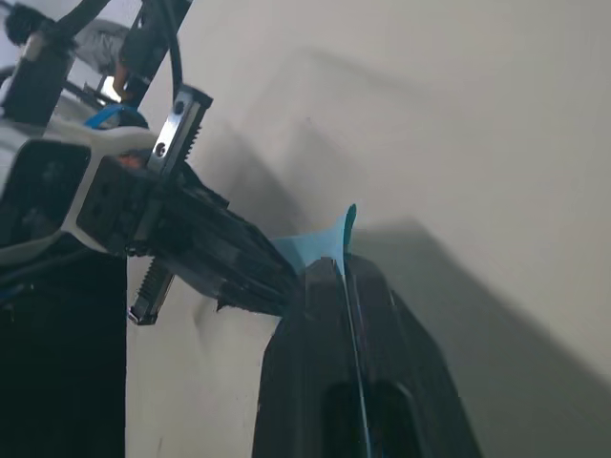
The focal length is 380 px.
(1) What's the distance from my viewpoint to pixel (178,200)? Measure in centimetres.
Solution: 15.8 cm
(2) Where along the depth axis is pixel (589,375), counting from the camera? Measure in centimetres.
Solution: 7.5 cm
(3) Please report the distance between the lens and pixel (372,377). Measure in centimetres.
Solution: 6.0 cm
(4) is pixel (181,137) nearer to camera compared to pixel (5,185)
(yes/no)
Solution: no
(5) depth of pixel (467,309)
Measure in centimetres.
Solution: 9.7 cm
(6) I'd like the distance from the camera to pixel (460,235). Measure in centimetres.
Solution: 10.6 cm
